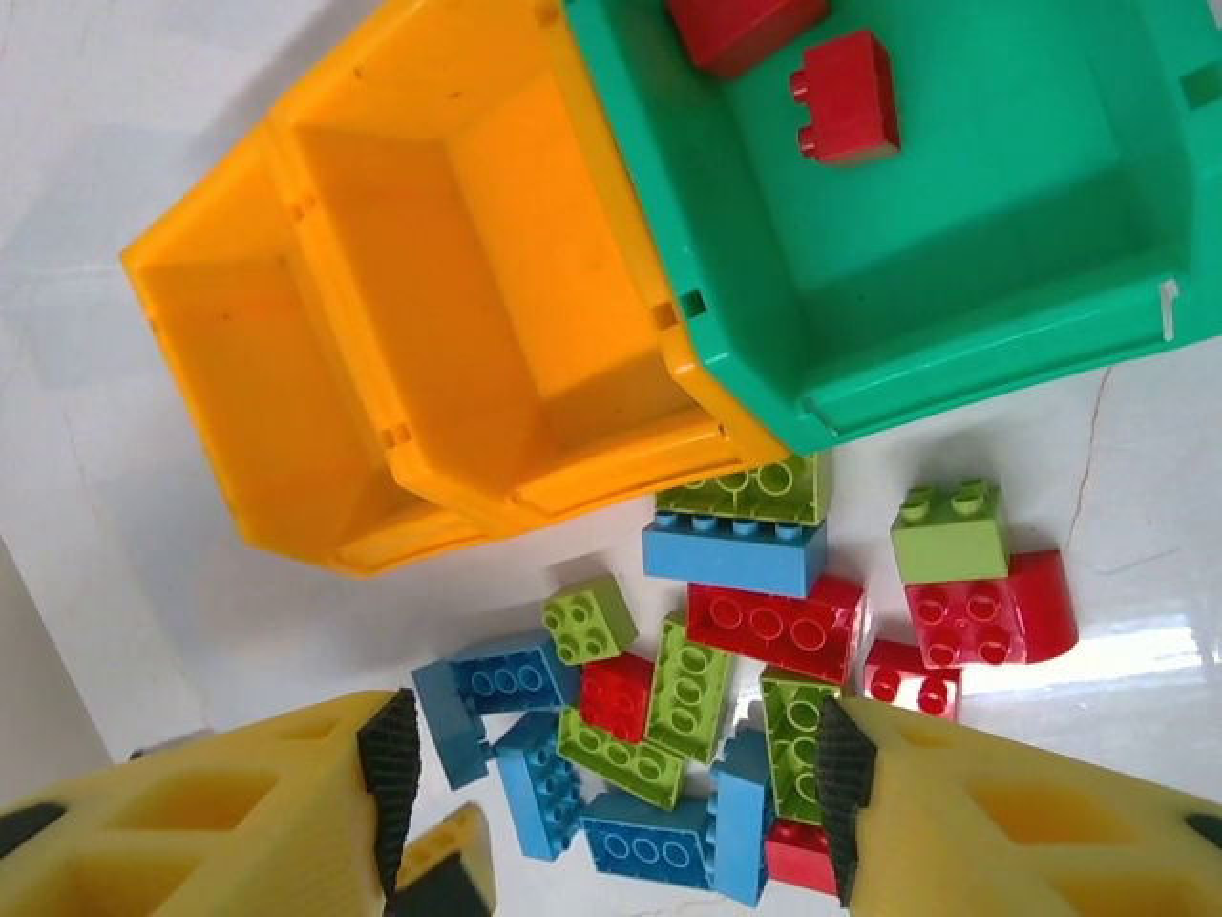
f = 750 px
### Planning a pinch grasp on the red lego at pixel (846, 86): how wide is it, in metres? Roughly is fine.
0.03 meters

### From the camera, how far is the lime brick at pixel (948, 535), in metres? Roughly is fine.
0.24 meters

